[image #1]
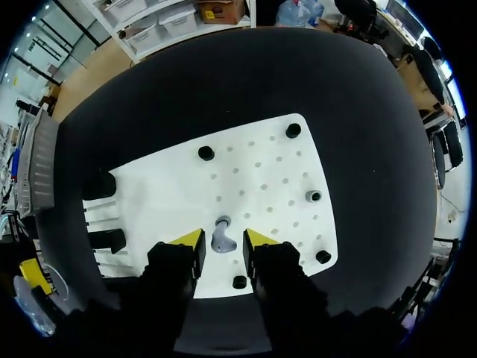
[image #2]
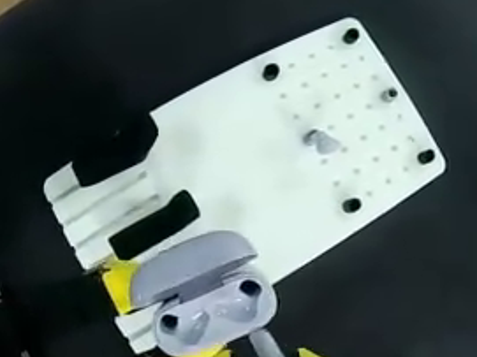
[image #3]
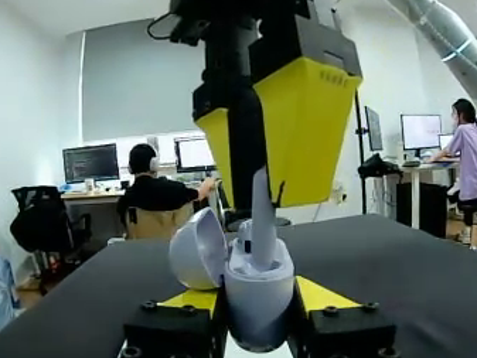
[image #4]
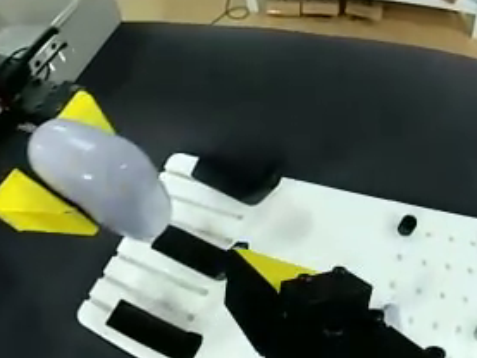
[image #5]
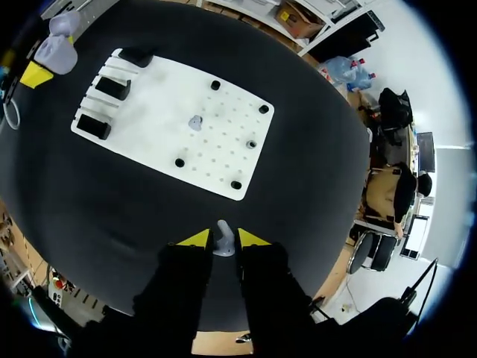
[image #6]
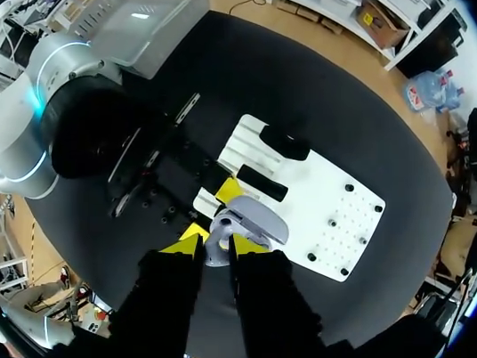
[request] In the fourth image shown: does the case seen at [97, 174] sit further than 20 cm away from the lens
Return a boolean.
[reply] false
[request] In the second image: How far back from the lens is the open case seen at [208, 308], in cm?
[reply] about 13.4 cm
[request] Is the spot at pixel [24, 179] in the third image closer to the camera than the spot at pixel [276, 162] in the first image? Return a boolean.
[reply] false
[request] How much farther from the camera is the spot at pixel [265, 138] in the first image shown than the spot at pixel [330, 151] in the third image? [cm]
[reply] 5.7 cm
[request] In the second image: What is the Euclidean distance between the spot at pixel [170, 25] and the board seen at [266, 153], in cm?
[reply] about 14.0 cm
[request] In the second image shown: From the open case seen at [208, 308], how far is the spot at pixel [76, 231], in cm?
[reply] about 17.0 cm
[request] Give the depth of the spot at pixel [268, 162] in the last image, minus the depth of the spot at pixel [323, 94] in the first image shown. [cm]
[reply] 12.1 cm
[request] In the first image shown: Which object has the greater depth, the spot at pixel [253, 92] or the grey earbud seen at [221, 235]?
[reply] the spot at pixel [253, 92]
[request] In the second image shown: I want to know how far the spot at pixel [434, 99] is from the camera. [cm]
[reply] about 30.0 cm
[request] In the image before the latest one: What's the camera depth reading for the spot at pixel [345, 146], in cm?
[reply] about 29.6 cm
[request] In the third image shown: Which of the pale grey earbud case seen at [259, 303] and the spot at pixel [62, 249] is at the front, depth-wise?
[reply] the pale grey earbud case seen at [259, 303]
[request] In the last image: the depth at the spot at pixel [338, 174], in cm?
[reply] about 26.3 cm
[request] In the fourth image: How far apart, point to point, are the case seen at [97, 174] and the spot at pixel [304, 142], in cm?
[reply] about 21.8 cm
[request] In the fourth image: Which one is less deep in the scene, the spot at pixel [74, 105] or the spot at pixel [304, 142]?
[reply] the spot at pixel [74, 105]
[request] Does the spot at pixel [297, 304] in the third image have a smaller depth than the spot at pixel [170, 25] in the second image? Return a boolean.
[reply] true
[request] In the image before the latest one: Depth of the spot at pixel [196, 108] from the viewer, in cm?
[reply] about 19.9 cm
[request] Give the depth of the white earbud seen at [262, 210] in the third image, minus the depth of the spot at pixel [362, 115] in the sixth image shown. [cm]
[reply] -18.1 cm
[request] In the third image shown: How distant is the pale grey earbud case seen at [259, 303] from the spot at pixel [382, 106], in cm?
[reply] about 318.8 cm
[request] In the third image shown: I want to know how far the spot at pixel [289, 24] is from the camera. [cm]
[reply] about 7.0 cm
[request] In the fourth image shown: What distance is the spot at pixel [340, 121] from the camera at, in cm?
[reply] about 30.5 cm
